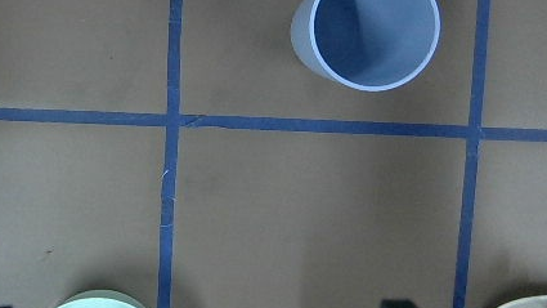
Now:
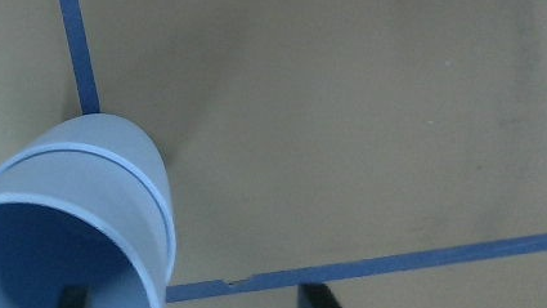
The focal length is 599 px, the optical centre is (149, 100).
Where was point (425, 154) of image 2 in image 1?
[77, 41]
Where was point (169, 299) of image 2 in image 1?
out of view
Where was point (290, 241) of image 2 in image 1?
out of view
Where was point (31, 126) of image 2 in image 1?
out of view
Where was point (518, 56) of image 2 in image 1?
out of view
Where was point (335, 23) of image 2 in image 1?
out of view
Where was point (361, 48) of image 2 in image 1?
out of view
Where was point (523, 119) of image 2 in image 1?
[141, 30]
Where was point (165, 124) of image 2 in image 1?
out of view
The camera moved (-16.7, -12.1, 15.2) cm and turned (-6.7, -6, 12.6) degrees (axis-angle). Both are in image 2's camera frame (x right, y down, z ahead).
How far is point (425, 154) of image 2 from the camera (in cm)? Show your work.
In image 1: (77, 41)
Lens distortion: small
Without the rotation = (77, 41) rotated by (6.7, 6, -12.6) degrees = (120, -19)
Shift in x = 120 - 425 = -305 px
Pixels from centre = 120 - 149 = -29 px
Depth = (focal length · move right - pixels from centre · move ahead) / shift = (599 · (-16.7) - (-29) · 15.2) / (-305) = (-10003.3 - (-440.8)) / (-305) = -9562.5 / (-305) = 31.4 cm
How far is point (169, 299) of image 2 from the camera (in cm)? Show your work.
In image 1: out of view, so can't triangulate
Depth ≈ 34.1 cm
